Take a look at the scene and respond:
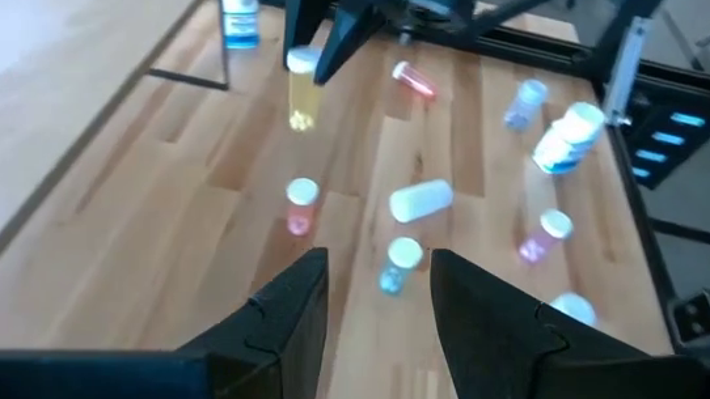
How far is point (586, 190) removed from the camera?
1.709ft

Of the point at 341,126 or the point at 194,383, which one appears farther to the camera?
the point at 341,126

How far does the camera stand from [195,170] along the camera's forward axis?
17.60 inches

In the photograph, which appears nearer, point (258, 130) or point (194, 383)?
point (194, 383)

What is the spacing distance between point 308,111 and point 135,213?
0.201m

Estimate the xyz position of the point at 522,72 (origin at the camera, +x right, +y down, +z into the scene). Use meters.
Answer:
(0.261, -0.199, 0.663)

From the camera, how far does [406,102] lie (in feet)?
1.881

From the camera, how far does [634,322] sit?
41.7 cm

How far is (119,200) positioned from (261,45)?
0.311 meters

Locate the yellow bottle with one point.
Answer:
(303, 92)

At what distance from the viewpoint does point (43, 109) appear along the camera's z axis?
27.3 cm

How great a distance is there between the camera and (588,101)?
64.2cm

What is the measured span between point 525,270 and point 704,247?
1.698 metres

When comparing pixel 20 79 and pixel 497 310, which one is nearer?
pixel 497 310

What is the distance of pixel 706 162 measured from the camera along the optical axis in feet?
6.513

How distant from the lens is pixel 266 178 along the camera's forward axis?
456 mm

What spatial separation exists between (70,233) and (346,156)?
0.286 m

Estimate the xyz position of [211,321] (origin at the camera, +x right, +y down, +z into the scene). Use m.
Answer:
(-0.120, 0.102, 0.354)
